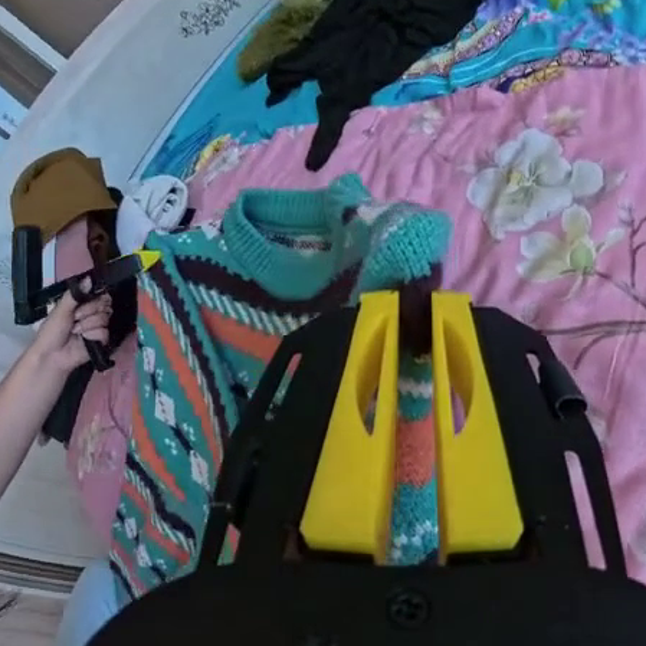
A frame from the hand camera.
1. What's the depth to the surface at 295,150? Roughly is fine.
About 58 centimeters.
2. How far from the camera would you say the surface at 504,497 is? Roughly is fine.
6 centimeters or so.
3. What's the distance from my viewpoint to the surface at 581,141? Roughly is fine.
26 centimeters or so.
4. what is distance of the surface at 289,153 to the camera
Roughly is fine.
The depth is 59 centimeters.
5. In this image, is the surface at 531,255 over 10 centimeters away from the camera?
yes
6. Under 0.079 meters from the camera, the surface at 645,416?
no
